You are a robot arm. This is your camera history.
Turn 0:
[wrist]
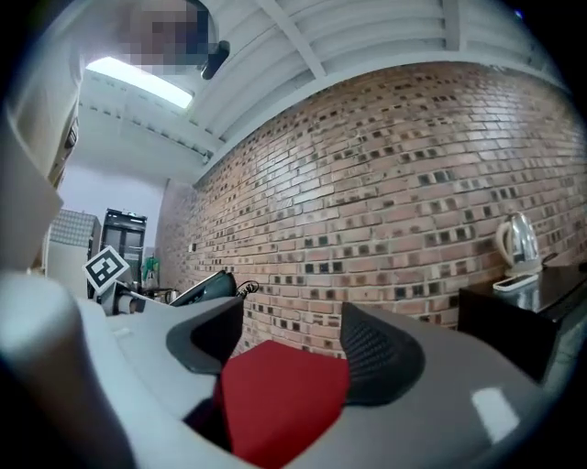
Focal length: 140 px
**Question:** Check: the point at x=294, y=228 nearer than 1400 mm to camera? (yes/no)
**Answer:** Yes

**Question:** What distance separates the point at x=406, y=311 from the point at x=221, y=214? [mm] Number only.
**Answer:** 1415

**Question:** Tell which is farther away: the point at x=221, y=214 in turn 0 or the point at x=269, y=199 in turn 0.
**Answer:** point at x=221, y=214 in turn 0

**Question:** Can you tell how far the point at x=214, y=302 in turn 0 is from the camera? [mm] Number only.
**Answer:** 70

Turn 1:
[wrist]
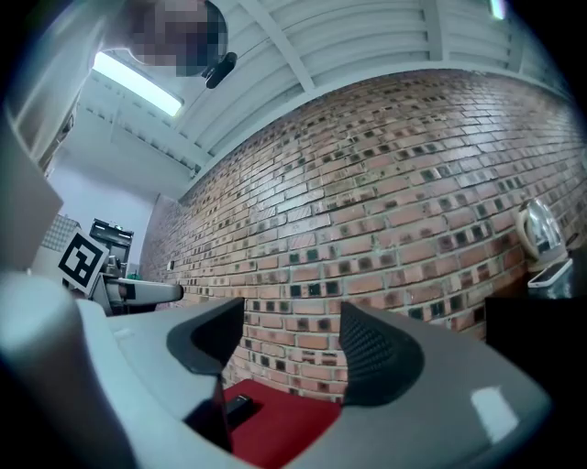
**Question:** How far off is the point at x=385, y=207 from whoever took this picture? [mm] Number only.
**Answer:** 469

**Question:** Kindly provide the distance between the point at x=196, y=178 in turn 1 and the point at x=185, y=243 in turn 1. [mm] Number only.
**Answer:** 806

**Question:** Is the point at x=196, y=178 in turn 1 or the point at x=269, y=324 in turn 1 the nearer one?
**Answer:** point at x=269, y=324 in turn 1

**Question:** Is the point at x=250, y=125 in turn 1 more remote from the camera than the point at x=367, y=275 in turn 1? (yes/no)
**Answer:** Yes

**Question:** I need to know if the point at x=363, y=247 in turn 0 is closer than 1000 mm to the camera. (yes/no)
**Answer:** Yes

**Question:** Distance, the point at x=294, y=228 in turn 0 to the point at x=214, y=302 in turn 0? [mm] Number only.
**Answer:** 718

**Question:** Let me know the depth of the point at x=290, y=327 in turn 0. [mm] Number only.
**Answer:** 700

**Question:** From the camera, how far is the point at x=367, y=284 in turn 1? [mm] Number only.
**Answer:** 429

